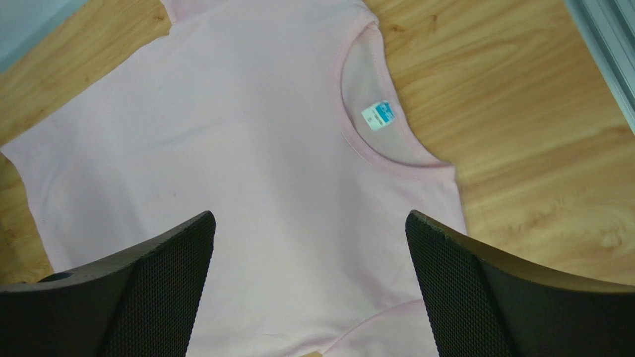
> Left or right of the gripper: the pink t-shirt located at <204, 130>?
Left.
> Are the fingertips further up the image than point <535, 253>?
Yes.
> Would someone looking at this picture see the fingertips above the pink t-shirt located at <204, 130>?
No.
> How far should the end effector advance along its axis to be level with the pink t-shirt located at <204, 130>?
225 mm.
